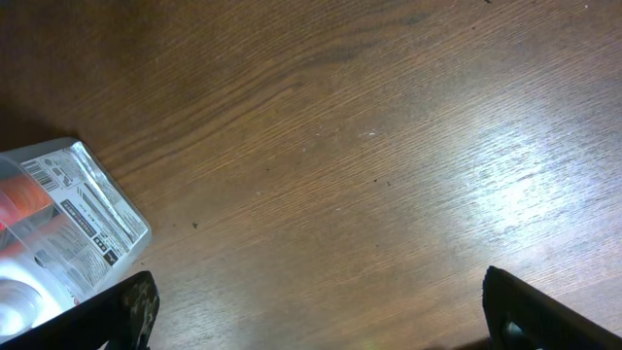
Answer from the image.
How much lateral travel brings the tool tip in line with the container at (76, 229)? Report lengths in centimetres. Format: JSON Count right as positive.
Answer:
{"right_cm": -15.9}
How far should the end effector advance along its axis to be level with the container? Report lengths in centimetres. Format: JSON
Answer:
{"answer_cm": 10.5}
